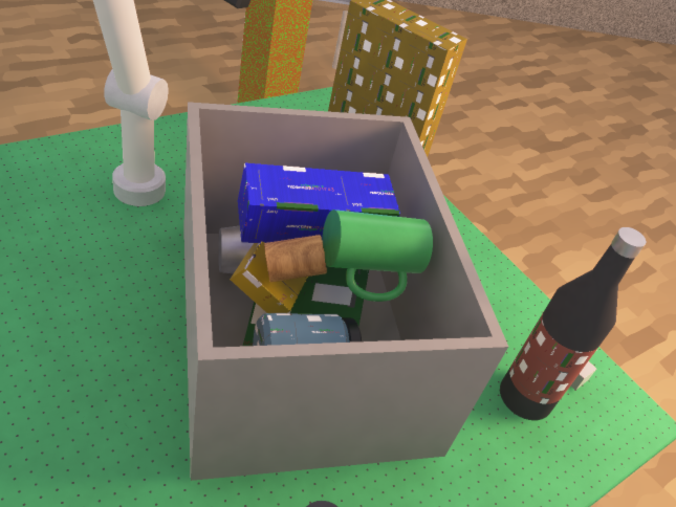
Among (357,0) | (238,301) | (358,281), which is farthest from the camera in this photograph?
(357,0)

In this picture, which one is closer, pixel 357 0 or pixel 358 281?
pixel 358 281

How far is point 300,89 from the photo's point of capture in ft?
8.714

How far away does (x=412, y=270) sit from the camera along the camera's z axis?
0.786 meters

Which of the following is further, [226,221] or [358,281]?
[226,221]

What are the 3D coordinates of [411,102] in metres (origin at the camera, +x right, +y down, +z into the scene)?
(0.111, -0.230, 1.006)

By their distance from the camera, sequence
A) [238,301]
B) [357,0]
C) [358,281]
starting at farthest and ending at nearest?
[357,0] → [238,301] → [358,281]

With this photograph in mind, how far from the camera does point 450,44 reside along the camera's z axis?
3.088 ft

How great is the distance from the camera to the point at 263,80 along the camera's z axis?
207.2 cm

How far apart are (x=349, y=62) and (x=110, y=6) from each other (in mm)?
386

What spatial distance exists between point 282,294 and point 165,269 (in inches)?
9.24

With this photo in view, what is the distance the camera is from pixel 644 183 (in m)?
2.641

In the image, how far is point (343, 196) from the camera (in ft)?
2.636

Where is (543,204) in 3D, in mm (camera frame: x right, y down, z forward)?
(753, -179, 2407)

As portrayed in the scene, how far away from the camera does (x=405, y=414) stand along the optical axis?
0.714 metres

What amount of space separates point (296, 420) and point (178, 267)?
355 mm

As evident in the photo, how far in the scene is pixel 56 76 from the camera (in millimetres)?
2407

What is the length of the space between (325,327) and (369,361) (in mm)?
118

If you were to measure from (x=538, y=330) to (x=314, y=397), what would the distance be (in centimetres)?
30.4

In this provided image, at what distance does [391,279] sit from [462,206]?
1.407 meters

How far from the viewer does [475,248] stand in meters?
1.094

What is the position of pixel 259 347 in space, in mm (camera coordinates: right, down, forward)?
(-70, 84, 602)
